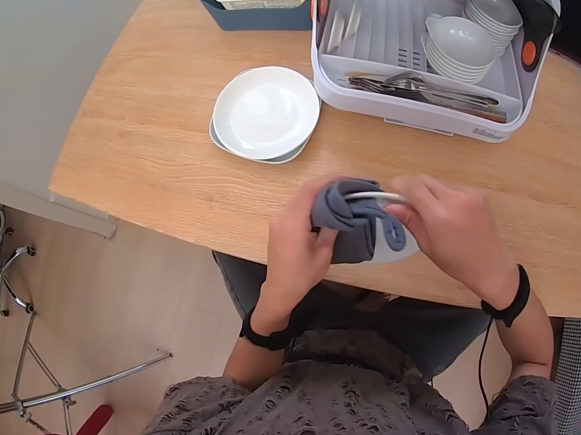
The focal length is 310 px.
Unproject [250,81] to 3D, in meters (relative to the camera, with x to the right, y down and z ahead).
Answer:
(-0.068, -0.233, 0.488)

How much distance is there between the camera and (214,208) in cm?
48.3

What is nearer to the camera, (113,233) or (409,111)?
(409,111)

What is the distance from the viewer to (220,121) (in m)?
0.487

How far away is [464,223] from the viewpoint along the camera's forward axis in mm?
235

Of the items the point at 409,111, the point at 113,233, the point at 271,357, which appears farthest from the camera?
the point at 113,233

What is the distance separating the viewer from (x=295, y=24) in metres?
0.504

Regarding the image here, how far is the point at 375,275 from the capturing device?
0.439 meters

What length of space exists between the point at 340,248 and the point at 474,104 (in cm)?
33.1

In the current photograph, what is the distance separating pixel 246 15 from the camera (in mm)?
497

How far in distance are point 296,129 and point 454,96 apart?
270mm

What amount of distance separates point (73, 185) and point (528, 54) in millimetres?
917

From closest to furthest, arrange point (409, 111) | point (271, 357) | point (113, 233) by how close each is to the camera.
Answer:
point (271, 357)
point (409, 111)
point (113, 233)

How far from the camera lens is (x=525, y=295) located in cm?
25.3

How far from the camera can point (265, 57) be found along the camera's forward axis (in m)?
0.540

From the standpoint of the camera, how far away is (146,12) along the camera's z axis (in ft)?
1.960

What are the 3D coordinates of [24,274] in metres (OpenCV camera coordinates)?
(-1.745, 0.430, 1.436)

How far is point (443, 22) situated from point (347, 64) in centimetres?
18.4

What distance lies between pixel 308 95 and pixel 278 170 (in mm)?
135

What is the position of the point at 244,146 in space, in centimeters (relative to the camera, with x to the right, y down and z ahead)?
(-7.4, -11.4, 47.9)

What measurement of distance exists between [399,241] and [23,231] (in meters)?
2.348
